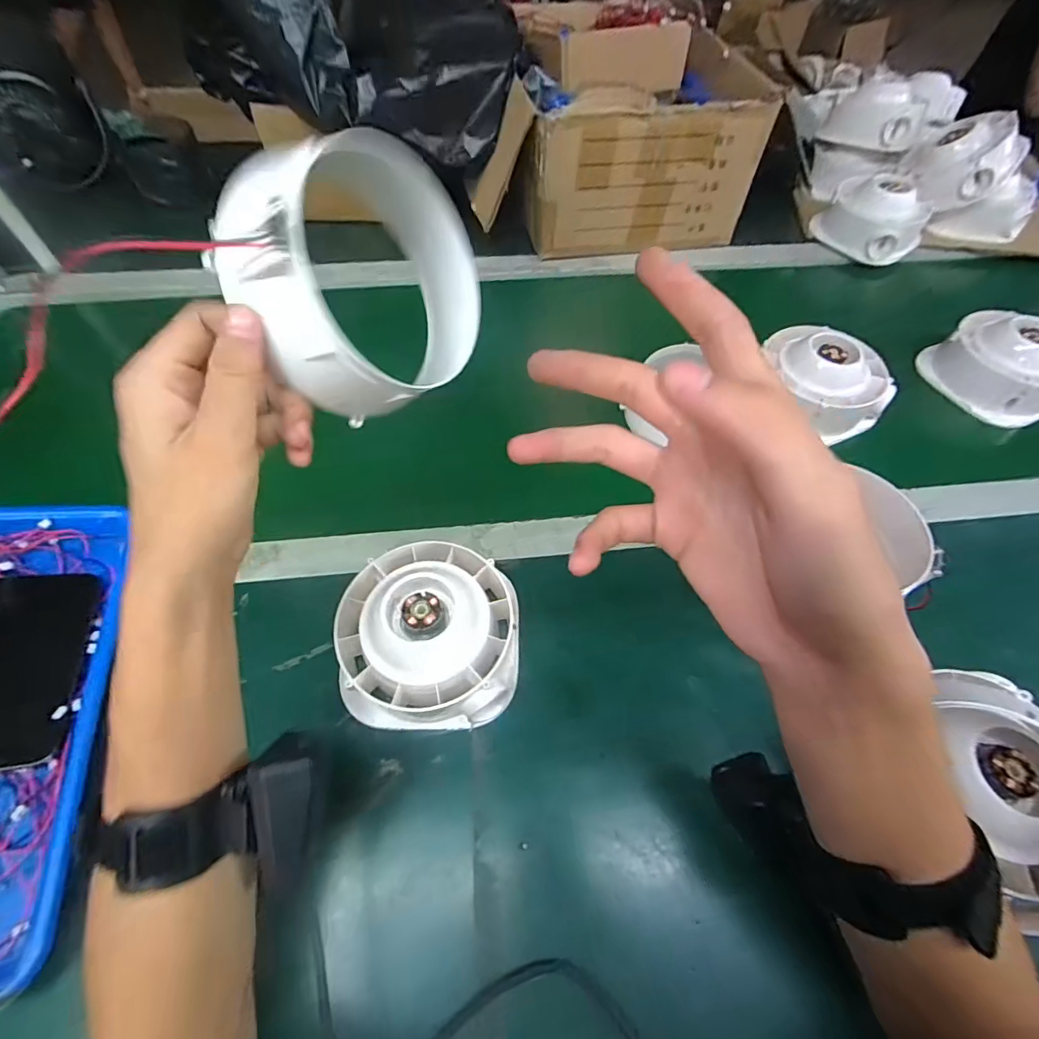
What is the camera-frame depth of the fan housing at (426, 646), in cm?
37.2
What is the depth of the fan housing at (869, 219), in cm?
71.0
